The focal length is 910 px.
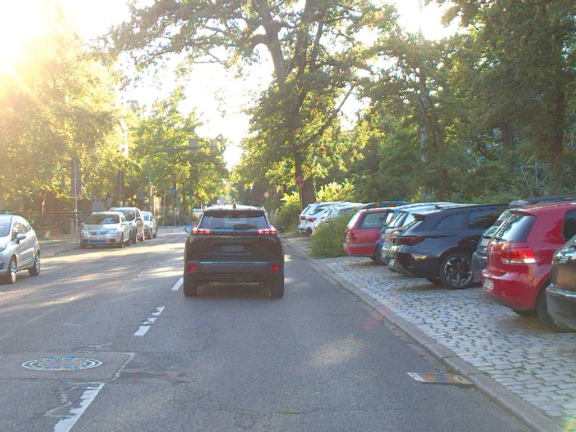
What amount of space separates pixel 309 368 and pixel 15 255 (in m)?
12.9

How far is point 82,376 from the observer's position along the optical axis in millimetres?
7989

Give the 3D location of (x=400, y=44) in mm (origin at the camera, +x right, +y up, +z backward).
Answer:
(4311, 6273, -34793)

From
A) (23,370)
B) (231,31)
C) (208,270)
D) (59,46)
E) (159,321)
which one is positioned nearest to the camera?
(23,370)

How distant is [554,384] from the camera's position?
26.5ft

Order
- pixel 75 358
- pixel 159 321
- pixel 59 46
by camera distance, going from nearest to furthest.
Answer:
pixel 75 358 < pixel 159 321 < pixel 59 46

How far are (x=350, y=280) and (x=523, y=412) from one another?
41.7ft

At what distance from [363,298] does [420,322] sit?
3743 mm

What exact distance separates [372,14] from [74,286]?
21359 millimetres

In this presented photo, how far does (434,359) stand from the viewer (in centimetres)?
988

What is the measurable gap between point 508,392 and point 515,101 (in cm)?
1731

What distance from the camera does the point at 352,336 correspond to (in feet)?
36.2

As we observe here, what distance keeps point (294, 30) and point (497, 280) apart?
108 ft

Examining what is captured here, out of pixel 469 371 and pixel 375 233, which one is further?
pixel 375 233

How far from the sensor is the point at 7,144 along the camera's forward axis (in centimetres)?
4090

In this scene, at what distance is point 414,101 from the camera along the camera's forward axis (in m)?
34.3

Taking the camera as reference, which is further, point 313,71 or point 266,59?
point 313,71

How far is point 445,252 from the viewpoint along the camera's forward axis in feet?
53.9

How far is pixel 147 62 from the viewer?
43.1m

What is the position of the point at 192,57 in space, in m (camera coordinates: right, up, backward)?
(-4.57, 7.23, -43.12)

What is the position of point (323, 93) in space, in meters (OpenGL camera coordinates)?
(1.94, 6.35, -49.21)

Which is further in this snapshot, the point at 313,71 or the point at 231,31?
the point at 313,71

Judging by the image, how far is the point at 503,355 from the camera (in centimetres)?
957
